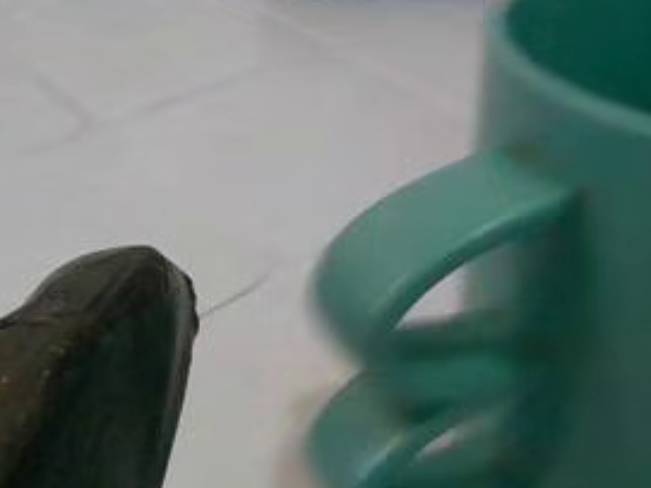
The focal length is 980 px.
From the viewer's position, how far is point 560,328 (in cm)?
13.1

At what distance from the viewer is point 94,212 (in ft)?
0.92

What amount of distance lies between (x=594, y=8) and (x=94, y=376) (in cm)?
12.6

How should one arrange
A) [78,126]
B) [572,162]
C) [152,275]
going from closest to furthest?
1. [152,275]
2. [572,162]
3. [78,126]

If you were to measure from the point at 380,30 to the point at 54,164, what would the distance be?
169 millimetres

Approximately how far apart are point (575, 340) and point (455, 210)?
0.03 meters

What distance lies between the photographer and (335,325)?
120 mm

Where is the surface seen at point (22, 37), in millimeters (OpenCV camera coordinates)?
(-119, -82, 395)

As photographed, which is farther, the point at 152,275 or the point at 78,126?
the point at 78,126

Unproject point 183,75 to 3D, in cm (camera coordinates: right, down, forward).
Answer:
(-5.2, -6.3, 36.7)

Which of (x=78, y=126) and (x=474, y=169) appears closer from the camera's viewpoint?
(x=474, y=169)

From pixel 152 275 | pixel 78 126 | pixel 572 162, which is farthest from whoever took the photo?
pixel 78 126

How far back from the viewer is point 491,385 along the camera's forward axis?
0.14 m

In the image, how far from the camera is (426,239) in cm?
11.8

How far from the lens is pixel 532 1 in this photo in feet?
0.51

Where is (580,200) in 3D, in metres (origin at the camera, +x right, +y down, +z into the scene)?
(0.032, -0.006, 0.122)

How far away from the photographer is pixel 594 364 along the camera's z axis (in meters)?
0.13

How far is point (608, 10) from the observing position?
0.17m

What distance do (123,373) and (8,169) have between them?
234 mm

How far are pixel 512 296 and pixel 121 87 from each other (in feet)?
0.82

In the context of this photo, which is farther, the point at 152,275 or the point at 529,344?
the point at 529,344

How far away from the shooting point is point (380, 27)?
417 millimetres

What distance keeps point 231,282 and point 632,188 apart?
149 millimetres
